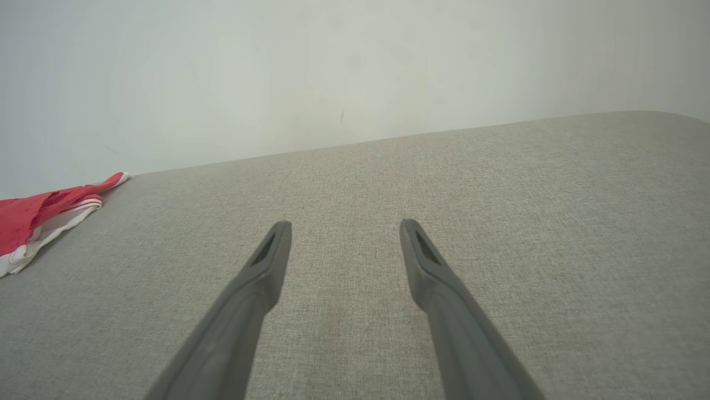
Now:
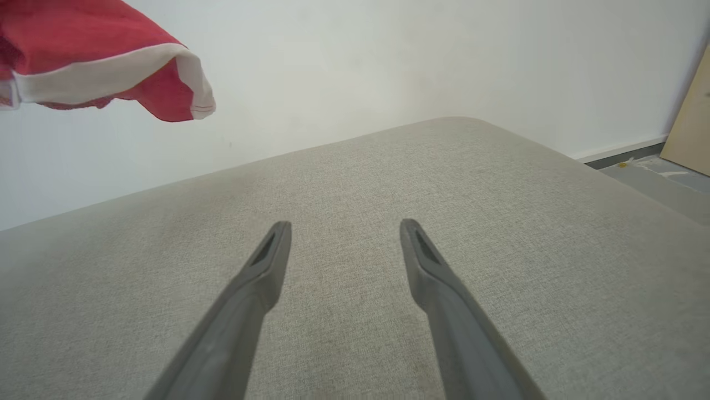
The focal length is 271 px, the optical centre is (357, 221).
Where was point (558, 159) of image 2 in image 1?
out of view
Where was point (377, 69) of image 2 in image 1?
[548, 35]
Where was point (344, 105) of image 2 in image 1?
[492, 81]
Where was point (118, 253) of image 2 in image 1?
[233, 237]
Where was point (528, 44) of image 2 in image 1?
out of view
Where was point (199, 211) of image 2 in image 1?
[327, 199]
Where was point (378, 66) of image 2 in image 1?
[550, 32]
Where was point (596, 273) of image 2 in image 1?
out of view
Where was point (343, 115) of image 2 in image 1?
[487, 93]
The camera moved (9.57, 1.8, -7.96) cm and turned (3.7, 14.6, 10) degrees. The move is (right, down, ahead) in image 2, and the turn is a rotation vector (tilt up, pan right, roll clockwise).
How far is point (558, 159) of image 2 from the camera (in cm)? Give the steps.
Same point in image 1: out of view, so can't triangulate
Depth by eye: about 32.5 cm
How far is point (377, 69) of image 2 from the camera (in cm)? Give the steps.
Same point in image 1: (548, 35)
Lens distortion: too large to triangulate
Depth by eye: about 58.6 cm
